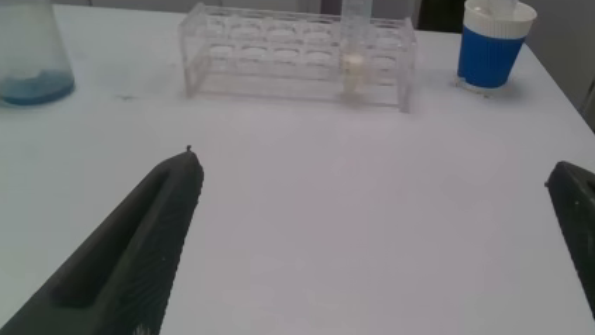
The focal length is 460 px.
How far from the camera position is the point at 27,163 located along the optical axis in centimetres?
40.7

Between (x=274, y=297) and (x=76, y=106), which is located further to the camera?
(x=76, y=106)

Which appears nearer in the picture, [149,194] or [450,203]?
[149,194]

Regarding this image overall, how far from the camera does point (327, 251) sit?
12.90 inches

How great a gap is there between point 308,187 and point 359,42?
179mm

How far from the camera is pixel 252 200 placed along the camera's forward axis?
1.212 feet

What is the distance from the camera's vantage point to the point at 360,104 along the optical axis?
49.3 cm

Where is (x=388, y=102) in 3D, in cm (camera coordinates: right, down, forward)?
(10.1, -7.1, 49.7)

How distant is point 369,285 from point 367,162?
0.453 ft

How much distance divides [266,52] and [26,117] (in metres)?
0.246

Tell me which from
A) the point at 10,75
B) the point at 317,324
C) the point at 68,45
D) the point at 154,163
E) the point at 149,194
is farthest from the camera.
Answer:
the point at 68,45

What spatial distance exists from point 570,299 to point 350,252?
0.154 meters

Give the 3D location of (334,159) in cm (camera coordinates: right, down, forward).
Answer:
(3.4, -0.7, 41.3)

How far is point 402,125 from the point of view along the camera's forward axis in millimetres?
461

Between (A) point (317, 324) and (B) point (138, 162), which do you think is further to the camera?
(B) point (138, 162)

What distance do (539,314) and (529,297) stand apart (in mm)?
14

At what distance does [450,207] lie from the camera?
363 mm

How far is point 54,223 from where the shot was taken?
350 mm

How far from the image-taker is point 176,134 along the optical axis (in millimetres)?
445

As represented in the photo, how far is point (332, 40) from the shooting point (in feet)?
1.677

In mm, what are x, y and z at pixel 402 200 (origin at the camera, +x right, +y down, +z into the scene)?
(88, 27, 369)

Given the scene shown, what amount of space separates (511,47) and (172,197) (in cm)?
48.3

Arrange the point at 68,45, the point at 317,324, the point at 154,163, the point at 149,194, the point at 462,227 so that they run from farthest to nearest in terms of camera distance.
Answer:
the point at 68,45 > the point at 154,163 > the point at 462,227 > the point at 317,324 > the point at 149,194
